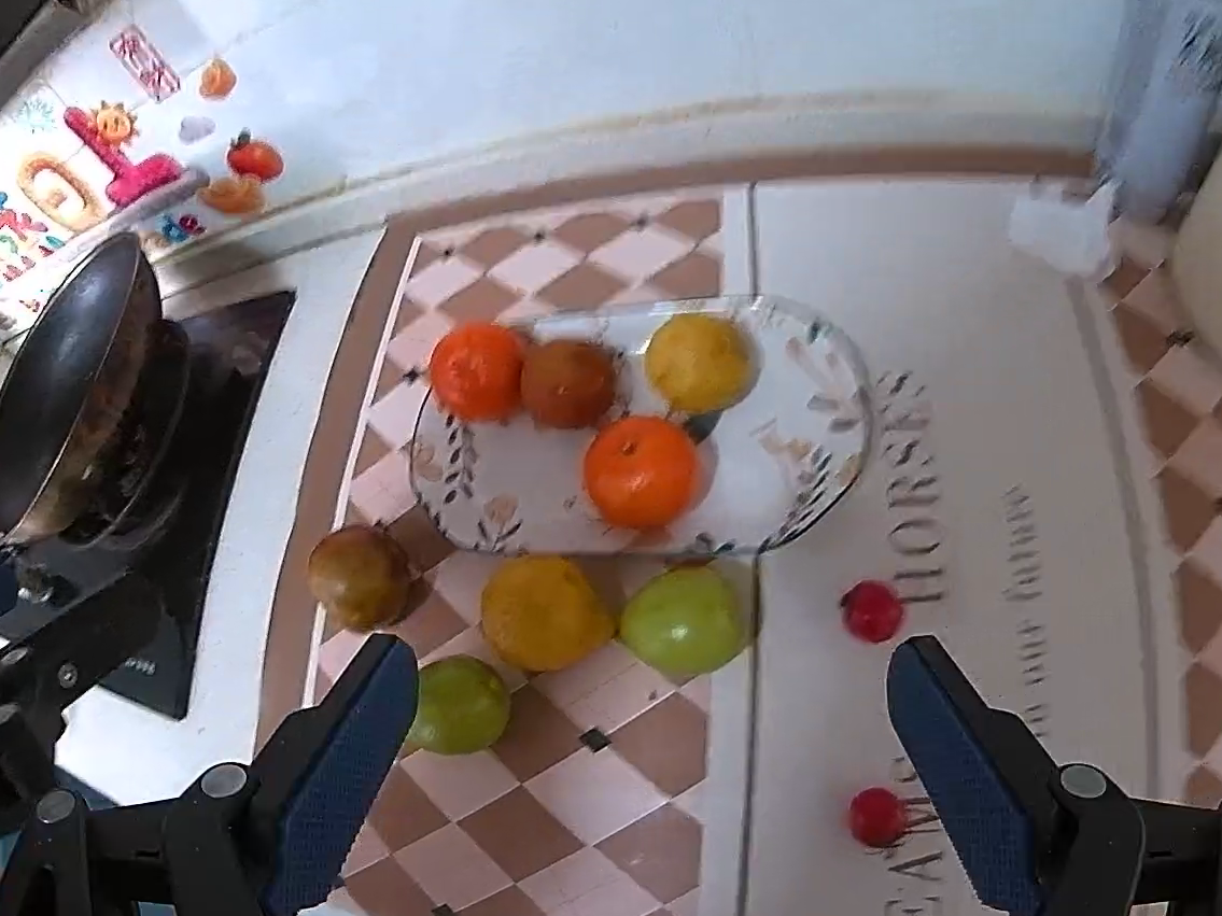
With the gripper fingers opening to 10 centimeters, is the green fruit at pixel <682, 622> narrow enough to fit between them? True or false? true
Suppose the fingers open to 8.9 centimeters. Is the lemon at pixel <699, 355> narrow enough to slip between them? True or false? true
If the robot picked up the flowered plate at pixel <783, 452> and carried it over to the green fruit at pixel <682, 622>, would it move up or down in the image? down
